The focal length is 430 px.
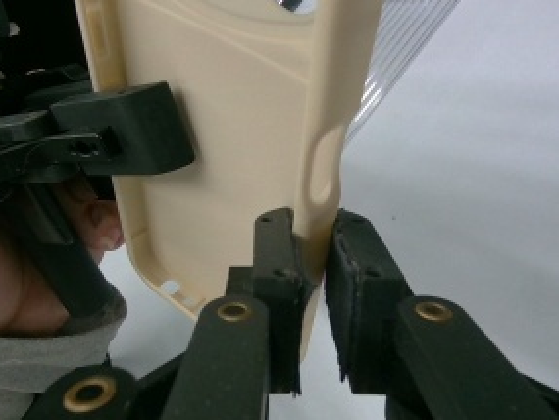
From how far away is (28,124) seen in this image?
0.122 meters

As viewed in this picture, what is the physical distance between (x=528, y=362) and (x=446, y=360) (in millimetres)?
124

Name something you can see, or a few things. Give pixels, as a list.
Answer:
- case [250, 103]

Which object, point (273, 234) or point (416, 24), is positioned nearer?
point (273, 234)

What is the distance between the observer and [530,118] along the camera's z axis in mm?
214

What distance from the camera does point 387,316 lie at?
76mm

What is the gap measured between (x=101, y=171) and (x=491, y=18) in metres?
0.263

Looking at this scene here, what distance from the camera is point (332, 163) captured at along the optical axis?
0.274 ft

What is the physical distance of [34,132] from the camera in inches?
4.84

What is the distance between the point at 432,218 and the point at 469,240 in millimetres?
25

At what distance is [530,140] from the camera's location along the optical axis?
0.207 metres

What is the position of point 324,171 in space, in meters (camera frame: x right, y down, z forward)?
(0.009, -0.007, 0.084)

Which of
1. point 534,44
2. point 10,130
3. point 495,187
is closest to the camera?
point 10,130

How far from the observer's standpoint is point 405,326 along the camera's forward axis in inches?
2.68

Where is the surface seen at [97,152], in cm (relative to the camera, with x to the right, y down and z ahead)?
(-5.1, -1.6, 11.9)

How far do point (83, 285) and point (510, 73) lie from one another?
10.19 inches

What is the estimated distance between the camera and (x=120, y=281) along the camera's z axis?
17.24 inches

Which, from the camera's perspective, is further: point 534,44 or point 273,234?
point 534,44
